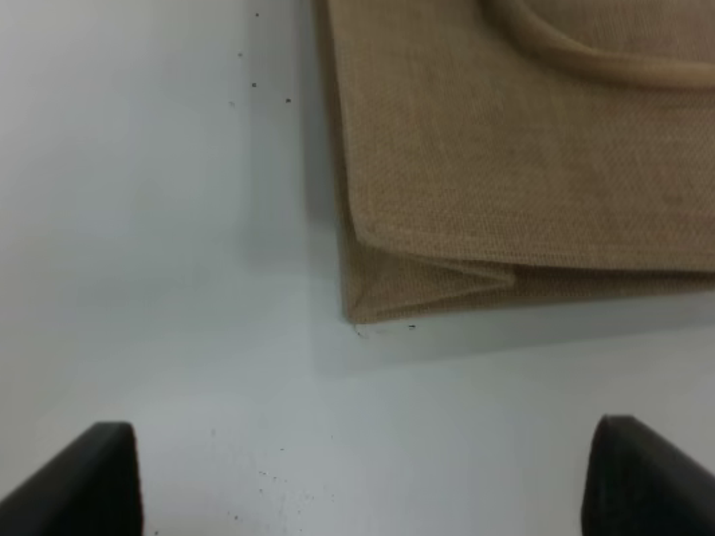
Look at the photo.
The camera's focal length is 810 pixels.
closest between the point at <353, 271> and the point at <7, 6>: point at <353, 271>
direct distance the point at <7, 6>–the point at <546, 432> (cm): 42.1
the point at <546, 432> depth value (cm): 37.3
